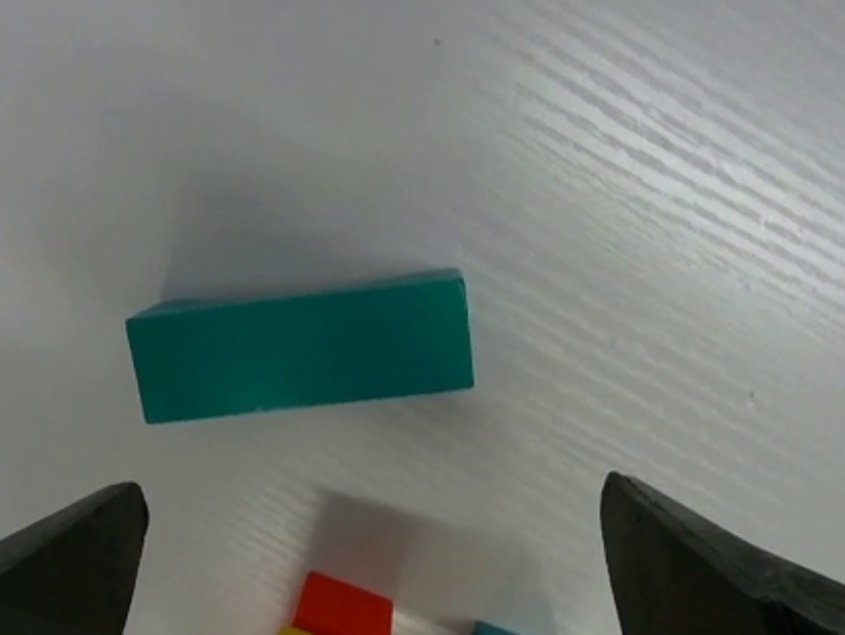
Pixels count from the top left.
[request] If paint floods the photo upward from the bottom, does the teal block located at column 388, row 339 stay clear of it longer than the red block located at column 347, row 617? Return JSON.
[reply] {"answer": "yes"}
[request] If this image were a map with north pointing up, which of the red block located at column 347, row 617 or the teal block located at column 388, row 339 would lie further north? Return JSON.
[reply] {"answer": "the teal block"}
